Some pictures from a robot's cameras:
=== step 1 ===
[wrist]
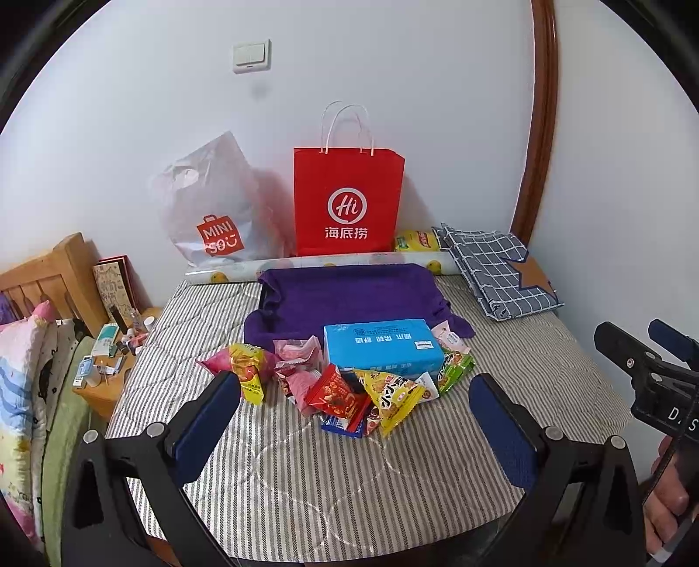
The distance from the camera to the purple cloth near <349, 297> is fifty-four centimetres.
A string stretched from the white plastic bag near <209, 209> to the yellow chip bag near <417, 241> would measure fifty-one centimetres.
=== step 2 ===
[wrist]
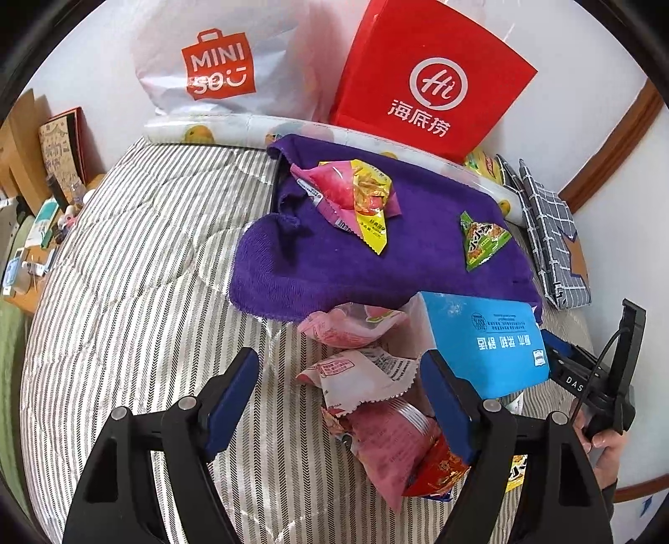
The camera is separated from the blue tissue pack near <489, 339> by seventeen centimetres.
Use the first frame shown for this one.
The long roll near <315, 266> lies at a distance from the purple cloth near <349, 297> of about eleven centimetres.
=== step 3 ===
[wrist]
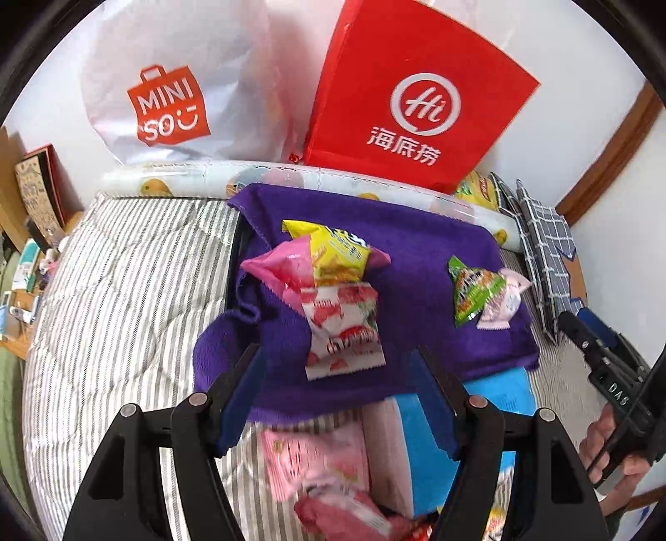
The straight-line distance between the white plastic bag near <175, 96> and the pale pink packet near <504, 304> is forty-two centimetres.
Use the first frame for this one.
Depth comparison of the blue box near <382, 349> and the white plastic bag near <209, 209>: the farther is the white plastic bag.
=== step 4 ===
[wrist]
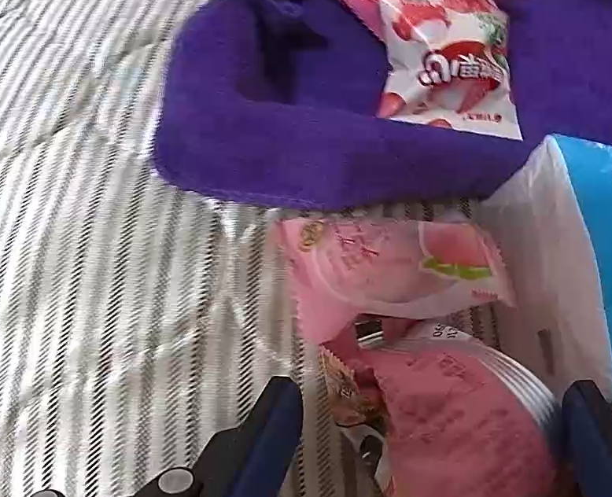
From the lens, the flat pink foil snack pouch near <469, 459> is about ten centimetres away.
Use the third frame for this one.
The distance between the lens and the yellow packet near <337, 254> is eighteen centimetres.
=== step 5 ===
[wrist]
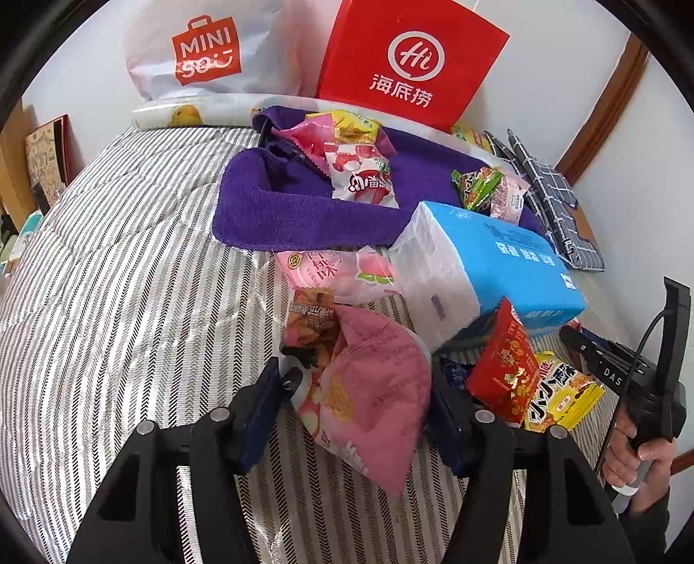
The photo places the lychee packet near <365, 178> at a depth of twenty centimetres.
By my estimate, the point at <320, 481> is ten centimetres from the camera.
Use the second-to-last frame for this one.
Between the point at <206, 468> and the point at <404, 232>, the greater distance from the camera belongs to the point at <404, 232>.
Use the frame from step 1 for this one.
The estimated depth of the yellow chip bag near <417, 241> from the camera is sixty-nine centimetres.
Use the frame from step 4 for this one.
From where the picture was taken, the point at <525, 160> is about sixteen centimetres away.
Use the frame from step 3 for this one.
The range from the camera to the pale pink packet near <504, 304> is twenty-five centimetres.
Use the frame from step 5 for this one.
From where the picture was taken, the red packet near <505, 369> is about ten centimetres away.
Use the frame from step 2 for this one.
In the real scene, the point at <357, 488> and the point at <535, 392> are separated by twenty-five centimetres, point to point.
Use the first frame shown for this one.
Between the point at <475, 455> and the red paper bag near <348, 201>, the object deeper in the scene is the red paper bag near <348, 201>.
